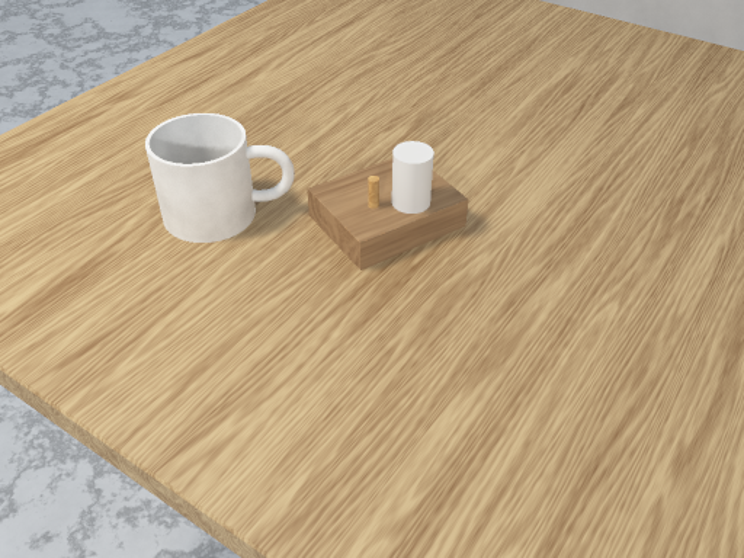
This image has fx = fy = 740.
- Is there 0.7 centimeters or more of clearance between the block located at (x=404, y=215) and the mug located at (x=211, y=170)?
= Yes
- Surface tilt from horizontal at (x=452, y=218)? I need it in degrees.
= 90
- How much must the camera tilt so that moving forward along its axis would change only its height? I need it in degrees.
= 47
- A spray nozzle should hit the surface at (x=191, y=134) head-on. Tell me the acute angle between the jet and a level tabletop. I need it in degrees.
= 0
